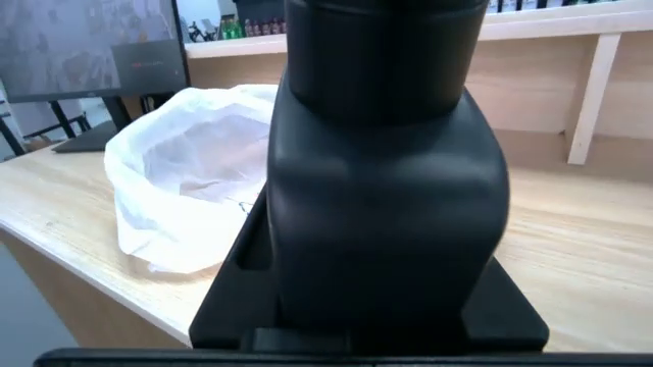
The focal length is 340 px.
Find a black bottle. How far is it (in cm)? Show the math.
Position in the image: (389, 193)
Edge pixels: (268, 165), (505, 165)
Size in pixels = 505 - 268 = 237 px
Physical size ≈ 3.8 cm
Distance = focal length * physical size / size in pixels = 340 * 3.8 / 237 = 5.5 cm
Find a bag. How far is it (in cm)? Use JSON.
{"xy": [187, 156], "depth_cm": 51.4}
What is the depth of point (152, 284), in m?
0.350
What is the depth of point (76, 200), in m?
0.549
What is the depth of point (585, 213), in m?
0.351
